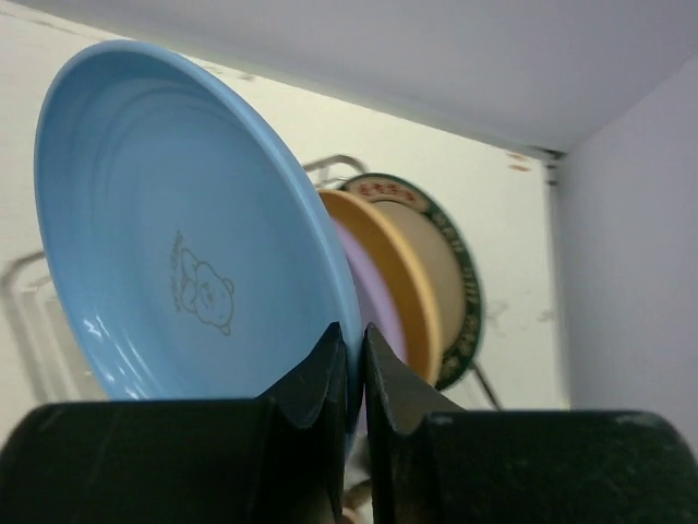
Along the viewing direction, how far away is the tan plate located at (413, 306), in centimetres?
29.1 centimetres
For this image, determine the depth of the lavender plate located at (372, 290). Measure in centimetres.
27.2 centimetres
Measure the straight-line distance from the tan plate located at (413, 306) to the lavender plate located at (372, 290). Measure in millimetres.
36 millimetres
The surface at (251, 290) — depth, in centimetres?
18.2 centimetres
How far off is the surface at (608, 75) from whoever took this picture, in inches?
21.0 inches
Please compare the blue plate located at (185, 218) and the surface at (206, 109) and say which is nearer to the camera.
the surface at (206, 109)
